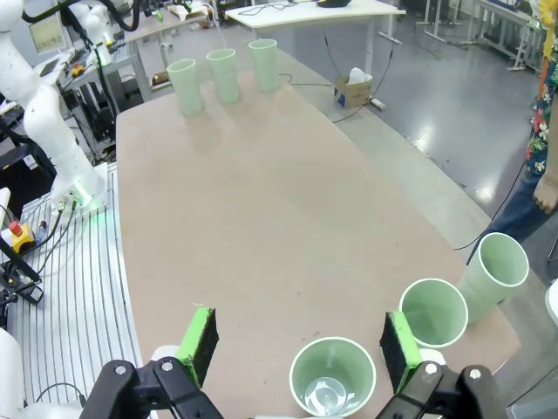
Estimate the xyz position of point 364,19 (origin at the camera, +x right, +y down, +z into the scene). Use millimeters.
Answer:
(570, -1360, 1763)

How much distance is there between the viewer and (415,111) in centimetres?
250.8

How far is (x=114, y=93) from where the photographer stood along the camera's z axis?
2.274m

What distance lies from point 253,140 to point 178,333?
1.726 ft

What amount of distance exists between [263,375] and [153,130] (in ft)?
2.599

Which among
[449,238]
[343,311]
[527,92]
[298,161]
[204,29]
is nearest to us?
[343,311]

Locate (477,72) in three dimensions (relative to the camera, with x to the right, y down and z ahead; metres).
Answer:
(2.497, -1.860, 3.082)

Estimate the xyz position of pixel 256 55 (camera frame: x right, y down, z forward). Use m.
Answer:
(-0.072, -0.510, 0.875)

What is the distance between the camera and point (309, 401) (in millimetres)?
390

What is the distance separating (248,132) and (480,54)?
4695mm

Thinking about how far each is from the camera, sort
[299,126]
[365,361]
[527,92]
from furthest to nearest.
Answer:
[527,92], [299,126], [365,361]

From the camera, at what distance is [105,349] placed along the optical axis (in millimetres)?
609

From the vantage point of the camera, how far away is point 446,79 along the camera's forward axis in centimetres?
291.6

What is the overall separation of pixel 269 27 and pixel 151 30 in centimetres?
95.7

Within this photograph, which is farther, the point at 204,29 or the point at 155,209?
the point at 204,29

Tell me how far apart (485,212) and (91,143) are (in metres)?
3.033

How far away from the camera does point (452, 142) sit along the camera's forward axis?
7.245ft

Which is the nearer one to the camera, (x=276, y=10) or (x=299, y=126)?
(x=299, y=126)

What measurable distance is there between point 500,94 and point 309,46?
2444 mm

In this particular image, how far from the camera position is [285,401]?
1.358ft

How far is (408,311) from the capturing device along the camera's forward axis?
0.380 metres

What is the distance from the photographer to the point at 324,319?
494 mm

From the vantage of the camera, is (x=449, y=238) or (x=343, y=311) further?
(x=449, y=238)
